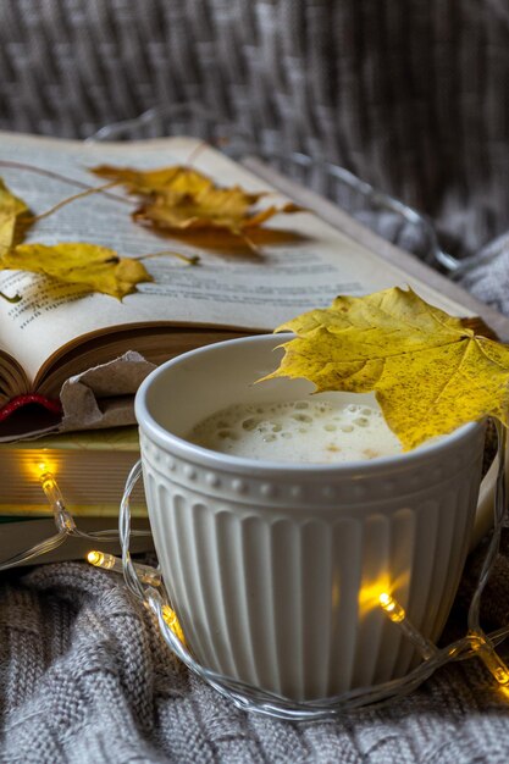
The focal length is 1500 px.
What is the depth value of the glowing light bulb at column 119, row 566? Use a full sentence.
Answer:
In this image, the depth of the glowing light bulb at column 119, row 566 is roughly 0.434 m.
Along the viewing direction, how far away is the white ceramic mug at column 297, row 533? Use a full sentence.
Answer:
From the lens, the white ceramic mug at column 297, row 533 is about 0.361 m away.
When you look at this picture and think about how far things are from the camera, which would you say is nearer, pixel column 343, row 418 or pixel column 491, row 144? Use a full sentence.
Answer:
Comparing pixel column 343, row 418 and pixel column 491, row 144, the smaller distance from the camera belongs to pixel column 343, row 418.
Please tell me the depth of pixel column 341, row 256 as seen from the camera. Use a full sentence.
Answer:
The photo places pixel column 341, row 256 at a depth of 0.562 m.
